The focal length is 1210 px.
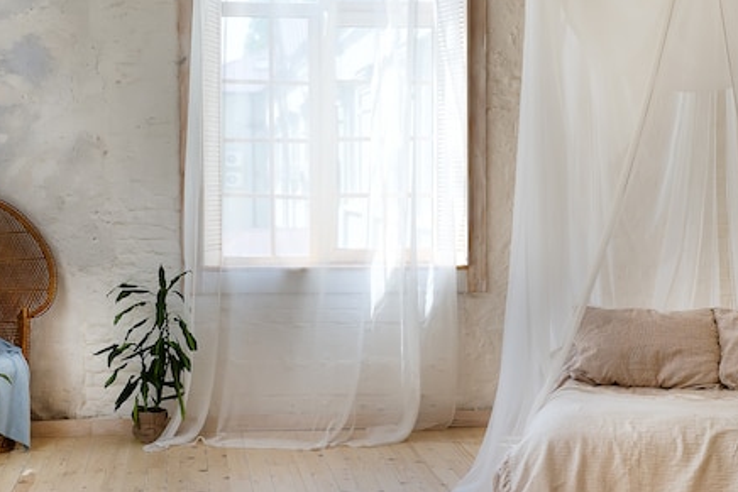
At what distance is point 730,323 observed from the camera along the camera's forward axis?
466 cm

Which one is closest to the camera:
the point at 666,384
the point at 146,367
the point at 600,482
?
the point at 600,482

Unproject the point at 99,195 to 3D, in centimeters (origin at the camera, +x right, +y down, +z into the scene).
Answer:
(-133, -25, 598)

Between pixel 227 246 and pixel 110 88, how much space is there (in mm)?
959

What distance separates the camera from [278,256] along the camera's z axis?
6048 millimetres

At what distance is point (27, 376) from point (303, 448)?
1332 millimetres

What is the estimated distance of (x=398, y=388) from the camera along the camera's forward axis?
6078mm

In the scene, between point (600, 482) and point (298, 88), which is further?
point (298, 88)

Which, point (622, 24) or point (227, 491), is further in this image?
point (227, 491)

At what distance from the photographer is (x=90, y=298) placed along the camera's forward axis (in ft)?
19.6

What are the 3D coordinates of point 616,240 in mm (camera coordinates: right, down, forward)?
(922, -19, 4502)

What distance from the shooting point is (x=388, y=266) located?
5.98 m

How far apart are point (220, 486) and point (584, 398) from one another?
5.49ft

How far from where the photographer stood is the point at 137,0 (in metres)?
5.95

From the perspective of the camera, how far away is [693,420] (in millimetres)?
3935

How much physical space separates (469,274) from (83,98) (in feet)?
6.95

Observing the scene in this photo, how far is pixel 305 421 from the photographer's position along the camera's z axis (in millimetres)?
6045

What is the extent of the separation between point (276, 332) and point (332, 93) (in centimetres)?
122

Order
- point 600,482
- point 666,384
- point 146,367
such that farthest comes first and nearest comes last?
point 146,367, point 666,384, point 600,482

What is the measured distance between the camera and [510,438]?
4.46 metres

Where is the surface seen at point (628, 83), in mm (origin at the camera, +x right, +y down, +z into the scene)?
(899, -562, 4203)

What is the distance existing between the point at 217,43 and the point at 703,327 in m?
2.71
